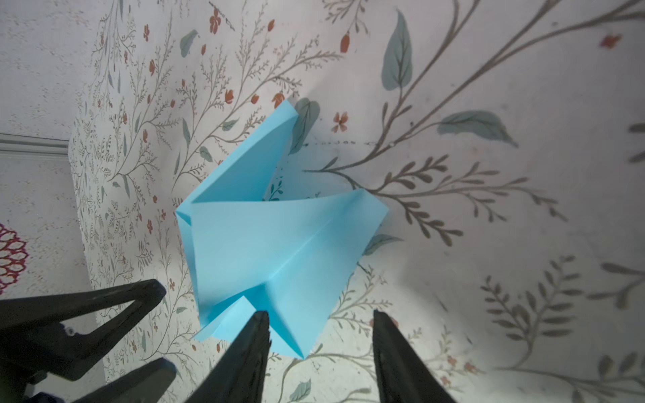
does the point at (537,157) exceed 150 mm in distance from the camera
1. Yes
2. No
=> 2. No
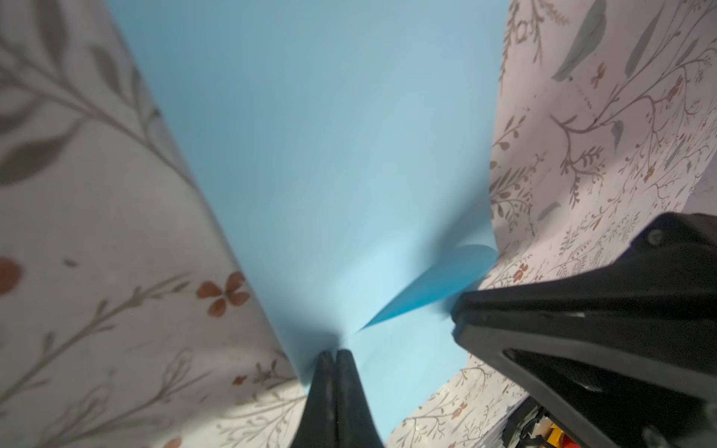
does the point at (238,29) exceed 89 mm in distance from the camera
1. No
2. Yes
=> 1. No
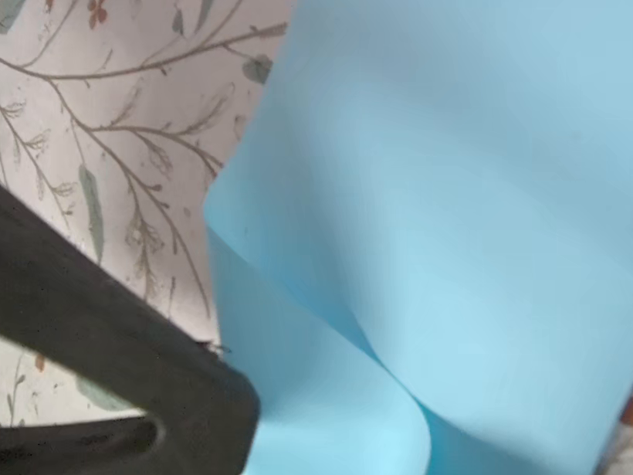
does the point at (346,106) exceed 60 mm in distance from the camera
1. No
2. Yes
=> 2. Yes
